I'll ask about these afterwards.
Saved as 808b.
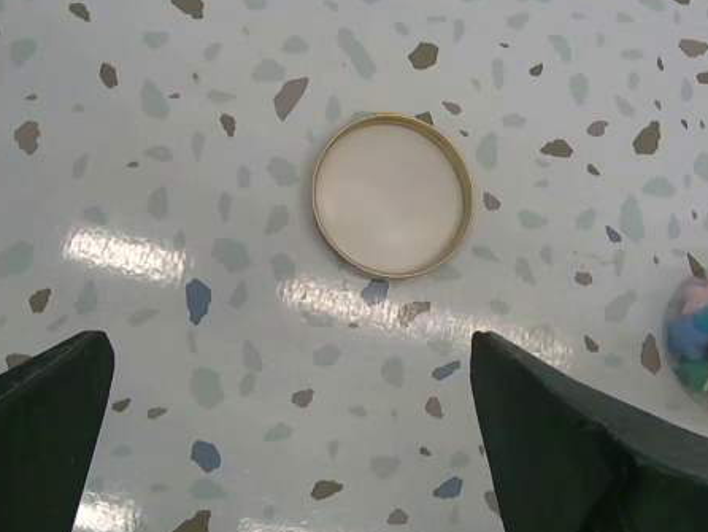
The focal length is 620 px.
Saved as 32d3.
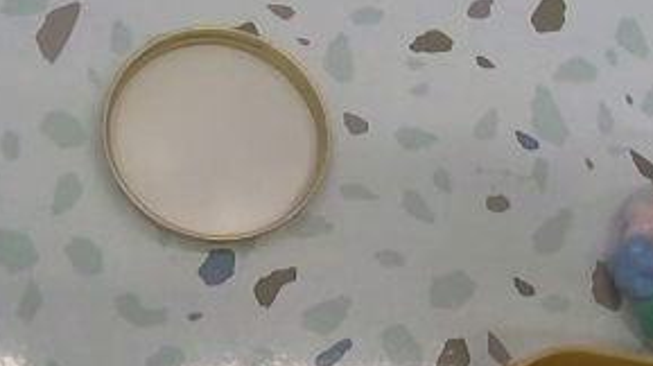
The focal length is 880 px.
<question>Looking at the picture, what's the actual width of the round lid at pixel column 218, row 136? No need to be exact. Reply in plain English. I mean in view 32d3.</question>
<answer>It measures about 9 centimetres.</answer>
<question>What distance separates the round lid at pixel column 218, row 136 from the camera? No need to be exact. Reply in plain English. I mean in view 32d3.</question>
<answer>About 34 centimetres from the camera.</answer>
